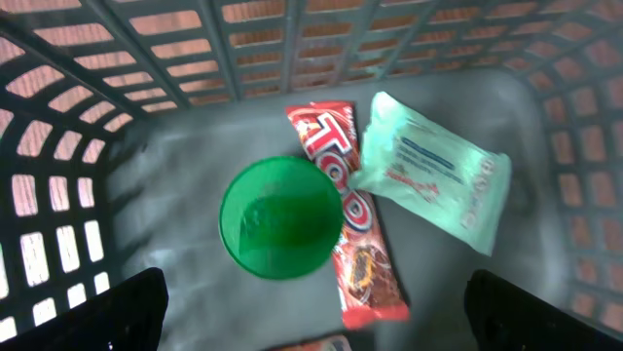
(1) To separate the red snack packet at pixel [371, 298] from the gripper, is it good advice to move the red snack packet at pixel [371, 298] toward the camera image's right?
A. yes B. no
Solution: A
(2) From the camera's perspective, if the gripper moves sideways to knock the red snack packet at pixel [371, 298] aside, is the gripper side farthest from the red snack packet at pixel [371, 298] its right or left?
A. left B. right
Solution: A
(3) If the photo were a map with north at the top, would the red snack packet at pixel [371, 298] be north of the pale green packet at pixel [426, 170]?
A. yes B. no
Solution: B
